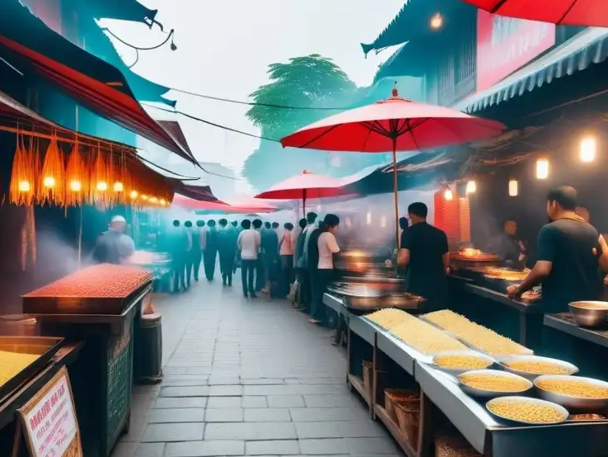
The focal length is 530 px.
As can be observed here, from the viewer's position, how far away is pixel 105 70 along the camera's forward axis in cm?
456

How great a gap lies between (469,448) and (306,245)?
8.25 meters

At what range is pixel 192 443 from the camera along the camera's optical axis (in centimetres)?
486

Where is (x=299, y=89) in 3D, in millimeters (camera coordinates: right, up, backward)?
(-312, 9027, -35133)

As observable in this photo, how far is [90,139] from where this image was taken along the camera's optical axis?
5.34 m

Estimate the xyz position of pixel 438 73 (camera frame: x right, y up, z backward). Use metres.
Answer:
(3.84, 4.42, -15.48)

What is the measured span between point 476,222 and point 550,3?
10.6 m

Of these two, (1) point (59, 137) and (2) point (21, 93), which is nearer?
(1) point (59, 137)

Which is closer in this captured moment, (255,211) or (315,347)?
(315,347)

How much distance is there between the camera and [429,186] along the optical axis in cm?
1345

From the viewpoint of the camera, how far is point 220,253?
17.6 meters

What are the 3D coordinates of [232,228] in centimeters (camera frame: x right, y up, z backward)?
(-240, 0, -1789)

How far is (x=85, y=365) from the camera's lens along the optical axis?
4261mm

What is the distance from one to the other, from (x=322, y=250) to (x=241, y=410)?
523 centimetres

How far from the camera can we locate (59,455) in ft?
10.6

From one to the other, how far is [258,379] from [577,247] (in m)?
4.08

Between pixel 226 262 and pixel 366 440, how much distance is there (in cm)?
1309

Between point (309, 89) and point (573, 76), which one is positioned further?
point (309, 89)

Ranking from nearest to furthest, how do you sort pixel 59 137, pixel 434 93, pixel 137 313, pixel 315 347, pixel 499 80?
pixel 59 137 → pixel 137 313 → pixel 315 347 → pixel 499 80 → pixel 434 93

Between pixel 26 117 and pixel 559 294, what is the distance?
5.04 metres

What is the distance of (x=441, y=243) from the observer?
7165mm

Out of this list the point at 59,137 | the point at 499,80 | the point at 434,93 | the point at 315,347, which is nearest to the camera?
the point at 59,137

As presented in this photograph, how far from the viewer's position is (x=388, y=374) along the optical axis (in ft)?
18.1
